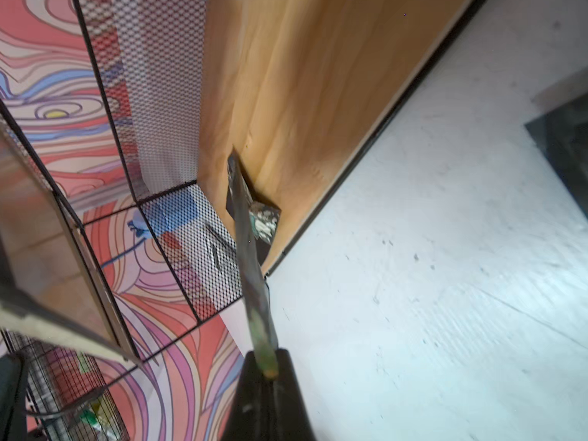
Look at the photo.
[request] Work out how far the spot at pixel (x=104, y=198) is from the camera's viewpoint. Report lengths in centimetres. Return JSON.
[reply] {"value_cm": 68.9}
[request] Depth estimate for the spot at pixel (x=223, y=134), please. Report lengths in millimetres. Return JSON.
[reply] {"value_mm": 247}
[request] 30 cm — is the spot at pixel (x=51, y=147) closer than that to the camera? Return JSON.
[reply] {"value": false}
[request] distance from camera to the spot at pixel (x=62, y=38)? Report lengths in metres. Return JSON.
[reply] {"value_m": 0.384}
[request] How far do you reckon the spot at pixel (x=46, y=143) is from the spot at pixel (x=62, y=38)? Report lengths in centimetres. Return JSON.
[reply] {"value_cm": 21.9}
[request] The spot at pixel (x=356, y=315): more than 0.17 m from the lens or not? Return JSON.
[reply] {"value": true}
